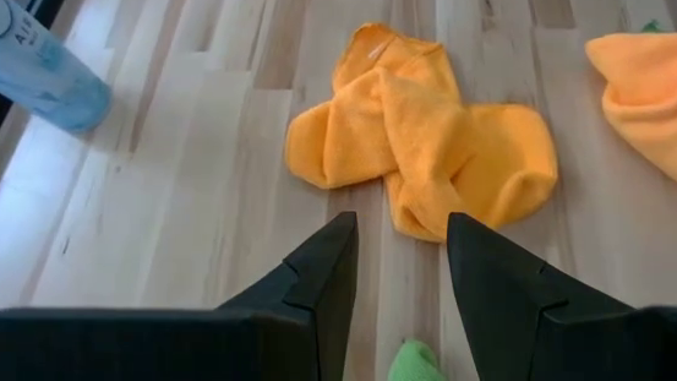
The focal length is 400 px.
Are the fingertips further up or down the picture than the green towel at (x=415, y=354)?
up

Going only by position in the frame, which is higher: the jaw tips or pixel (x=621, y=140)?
pixel (x=621, y=140)

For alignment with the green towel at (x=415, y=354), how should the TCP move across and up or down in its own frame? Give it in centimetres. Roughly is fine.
right by 2 centimetres, then down by 15 centimetres

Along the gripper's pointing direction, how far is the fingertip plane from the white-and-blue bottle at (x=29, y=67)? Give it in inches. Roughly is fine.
8 inches

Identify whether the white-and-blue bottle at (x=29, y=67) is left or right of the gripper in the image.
left

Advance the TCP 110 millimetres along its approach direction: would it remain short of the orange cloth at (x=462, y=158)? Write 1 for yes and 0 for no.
1

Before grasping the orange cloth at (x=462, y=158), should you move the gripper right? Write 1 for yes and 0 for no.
1

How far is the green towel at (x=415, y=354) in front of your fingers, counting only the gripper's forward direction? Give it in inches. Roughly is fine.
4 inches

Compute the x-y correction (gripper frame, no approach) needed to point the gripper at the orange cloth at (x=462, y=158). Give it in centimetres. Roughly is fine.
right by 6 centimetres, then down by 4 centimetres

